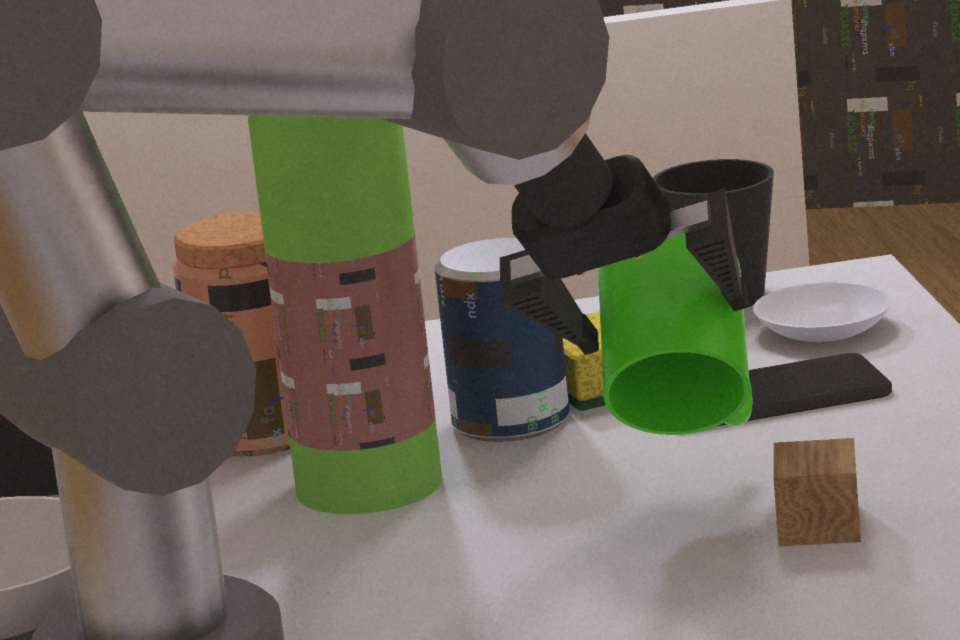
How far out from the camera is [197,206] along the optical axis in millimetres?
2354

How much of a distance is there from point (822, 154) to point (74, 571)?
134.45 inches

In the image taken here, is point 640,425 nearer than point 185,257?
Yes

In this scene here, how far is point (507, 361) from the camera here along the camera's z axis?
1.836 metres

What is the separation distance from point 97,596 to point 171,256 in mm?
858

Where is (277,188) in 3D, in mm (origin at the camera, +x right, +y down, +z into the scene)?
(-115, -75, 1717)

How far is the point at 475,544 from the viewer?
67.27 inches

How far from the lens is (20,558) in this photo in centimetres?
172.0

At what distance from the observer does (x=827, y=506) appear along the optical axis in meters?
1.653

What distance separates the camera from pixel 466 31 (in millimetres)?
1459

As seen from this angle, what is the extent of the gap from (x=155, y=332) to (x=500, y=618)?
26.8 centimetres

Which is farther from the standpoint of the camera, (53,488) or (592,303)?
(592,303)

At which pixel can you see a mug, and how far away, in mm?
[671, 320], 1674 mm

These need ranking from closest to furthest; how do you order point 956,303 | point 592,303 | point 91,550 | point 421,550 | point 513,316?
1. point 91,550
2. point 421,550
3. point 513,316
4. point 592,303
5. point 956,303

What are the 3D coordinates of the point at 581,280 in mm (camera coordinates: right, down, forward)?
(81, -32, 2420)

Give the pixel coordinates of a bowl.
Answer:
(822, 310)

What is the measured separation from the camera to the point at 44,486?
1845mm

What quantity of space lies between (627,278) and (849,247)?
3011 millimetres

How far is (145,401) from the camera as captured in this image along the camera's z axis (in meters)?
1.472
